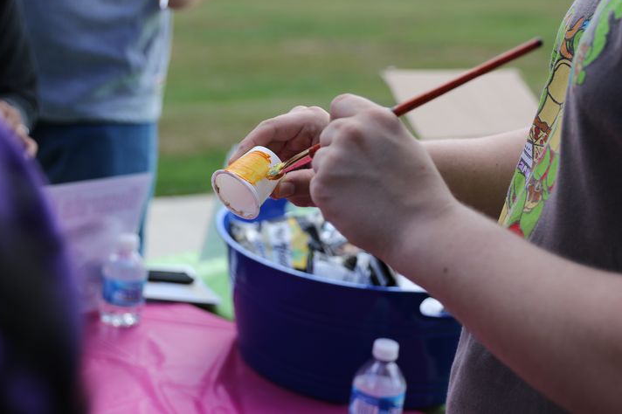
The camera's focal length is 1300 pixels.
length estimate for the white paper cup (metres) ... 0.06
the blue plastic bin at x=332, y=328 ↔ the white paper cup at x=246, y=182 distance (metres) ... 0.31
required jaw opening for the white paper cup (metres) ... 0.04
